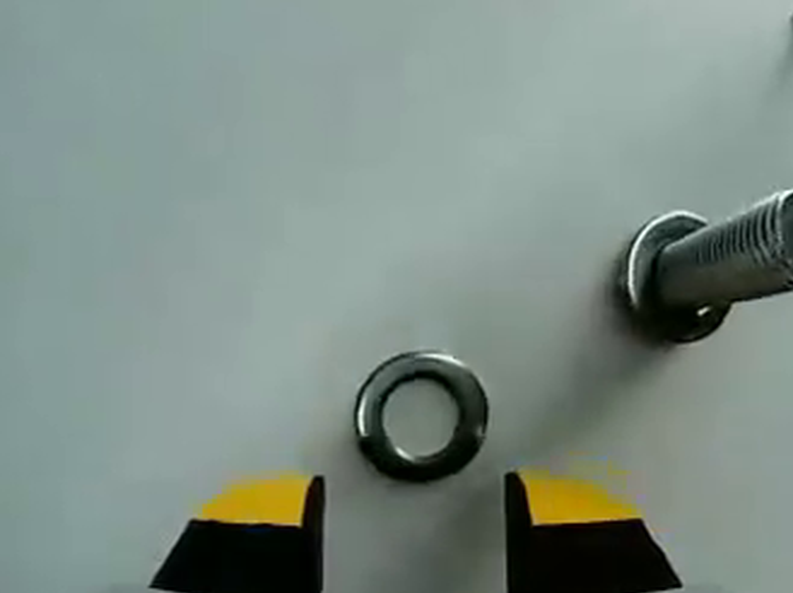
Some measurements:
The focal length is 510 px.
Q: Judging by the image, how wide do you think the dark steel washer located at x=442, y=370 is? Use a full sentence.
A: From the image, the width of the dark steel washer located at x=442, y=370 is estimated at 0.037 m.
Q: please estimate depth for the short metal cylinder located at x=770, y=249
Use a full sentence.
A: The short metal cylinder located at x=770, y=249 appears at a camera distance of 0.081 m.
